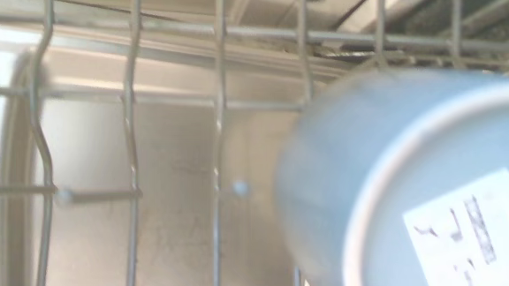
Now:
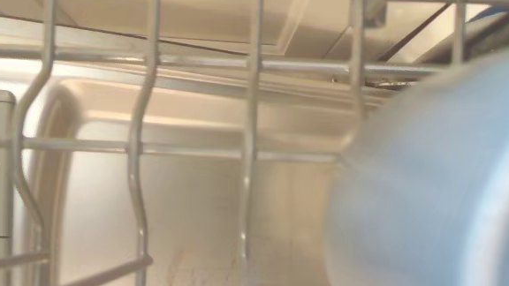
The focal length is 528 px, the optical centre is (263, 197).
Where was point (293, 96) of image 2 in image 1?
[248, 64]
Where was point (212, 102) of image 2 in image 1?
[173, 70]
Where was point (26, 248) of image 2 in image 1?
[2, 208]
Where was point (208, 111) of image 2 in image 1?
[169, 78]
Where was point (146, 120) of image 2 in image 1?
[110, 87]
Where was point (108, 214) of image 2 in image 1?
[76, 176]
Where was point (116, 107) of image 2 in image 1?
[81, 74]
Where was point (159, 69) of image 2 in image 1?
[122, 37]
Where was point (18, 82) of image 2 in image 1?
out of view
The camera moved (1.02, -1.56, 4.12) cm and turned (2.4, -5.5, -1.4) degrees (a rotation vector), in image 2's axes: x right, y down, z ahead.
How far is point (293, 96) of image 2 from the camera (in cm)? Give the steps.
Match in image 1: (248, 64)
Lens distortion: small
With the camera's turn undone = (248, 64) rotated by (-2.4, 5.5, 1.4) degrees = (302, 87)
Shift in x = 302 − 293 = 9 px, too small to triangulate
Depth by eye ≈ 43.9 cm
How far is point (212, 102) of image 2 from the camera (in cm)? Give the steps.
Match in image 1: (173, 70)
Lens distortion: small
With the camera's turn undone = (173, 70) rotated by (-2.4, 5.5, 1.4) degrees = (228, 93)
Shift in x = 228 − 212 = 16 px
Pixels from centre = 228 − 263 = -35 px
Depth = (focal length × move right − pixels from centre × move ahead) / shift = (528 × 1.02 − (-35) × 4.12) / 16 = (538.56 − (-144.2)) / 16 = 682.76 / 16 = 42.7 cm
